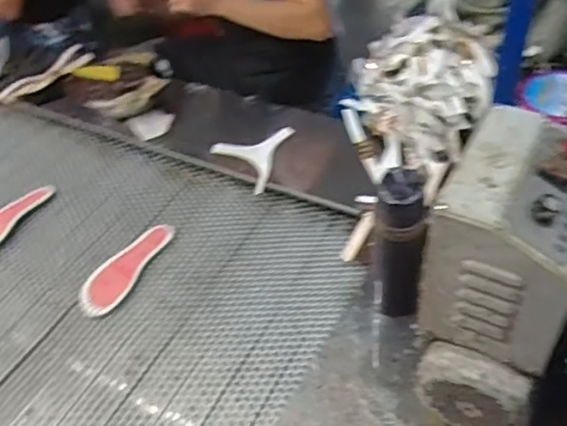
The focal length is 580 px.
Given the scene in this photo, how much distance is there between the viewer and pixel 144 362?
924 millimetres

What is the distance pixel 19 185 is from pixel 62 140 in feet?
0.527

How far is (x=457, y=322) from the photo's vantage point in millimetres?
643

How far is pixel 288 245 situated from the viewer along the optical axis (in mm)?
1067

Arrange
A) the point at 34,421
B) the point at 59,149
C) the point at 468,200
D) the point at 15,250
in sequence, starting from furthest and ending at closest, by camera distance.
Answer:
the point at 59,149
the point at 15,250
the point at 34,421
the point at 468,200

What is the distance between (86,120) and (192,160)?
1.054ft

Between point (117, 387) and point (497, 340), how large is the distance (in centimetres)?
57.7

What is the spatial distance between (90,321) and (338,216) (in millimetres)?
484

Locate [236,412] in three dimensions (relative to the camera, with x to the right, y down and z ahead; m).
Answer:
(-0.069, 0.296, 0.855)

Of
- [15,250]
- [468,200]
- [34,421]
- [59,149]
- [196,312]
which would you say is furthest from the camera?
[59,149]

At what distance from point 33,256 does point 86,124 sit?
0.404 meters

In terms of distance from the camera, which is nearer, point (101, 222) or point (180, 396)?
point (180, 396)

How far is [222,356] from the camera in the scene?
0.920 meters

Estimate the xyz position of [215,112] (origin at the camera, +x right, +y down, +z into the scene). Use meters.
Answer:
(-0.163, -0.239, 1.376)

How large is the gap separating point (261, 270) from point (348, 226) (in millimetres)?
183

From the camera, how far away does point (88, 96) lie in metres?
1.343

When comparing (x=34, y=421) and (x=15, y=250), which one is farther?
(x=15, y=250)

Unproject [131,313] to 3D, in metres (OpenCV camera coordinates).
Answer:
(-0.261, 0.173, 0.988)

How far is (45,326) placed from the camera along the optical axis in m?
0.984

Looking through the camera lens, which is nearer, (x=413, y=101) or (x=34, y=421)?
(x=34, y=421)

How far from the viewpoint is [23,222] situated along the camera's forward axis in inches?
45.30

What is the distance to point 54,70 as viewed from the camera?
1.525 metres

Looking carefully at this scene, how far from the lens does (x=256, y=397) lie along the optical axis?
86.9 centimetres
